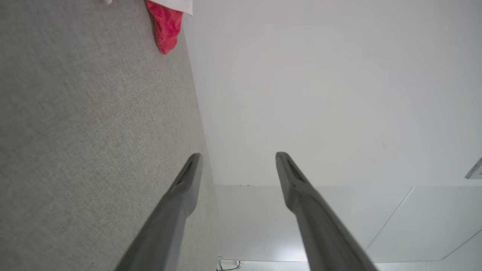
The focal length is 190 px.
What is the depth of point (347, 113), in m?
0.617
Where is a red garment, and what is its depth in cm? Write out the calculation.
Pixel: (168, 17)
Edge pixels: (154, 27), (181, 20)
Apparent size = √((181 - 154)² + (27 - 20)²) = 28 px
Physical size ≈ 3.4 cm
Distance = focal length × physical size / apparent size = 190 × 3.4 / 28 = 23.1 cm
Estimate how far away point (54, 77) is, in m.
0.117
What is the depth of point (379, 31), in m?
0.473
